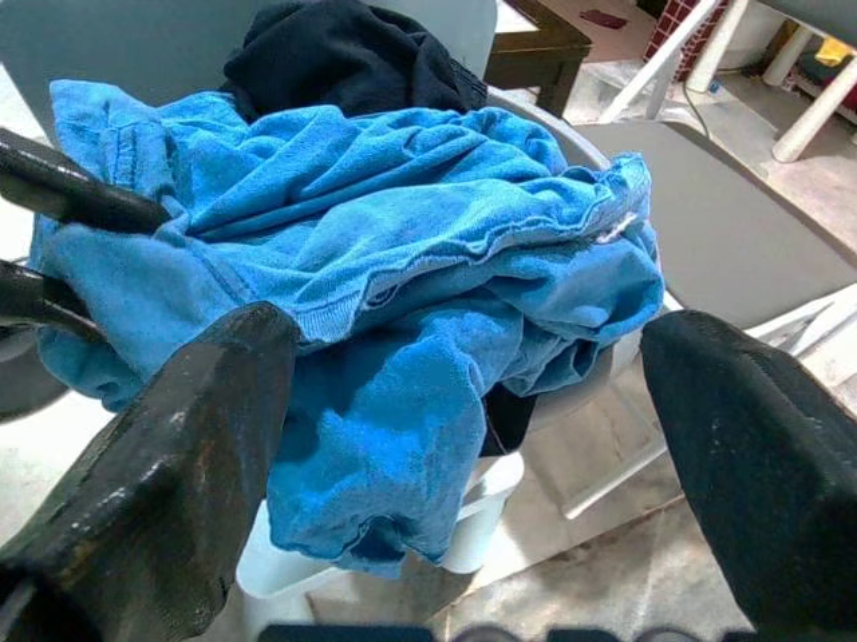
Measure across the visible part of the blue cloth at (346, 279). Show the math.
Real size ≈ 17.4 cm
Opposite edges: (329, 558), (357, 118)
Size in pixels = √((357 - 329)² + (558 - 118)²) = 441 px
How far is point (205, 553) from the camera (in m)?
0.068
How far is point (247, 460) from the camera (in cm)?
7.9
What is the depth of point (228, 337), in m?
0.080
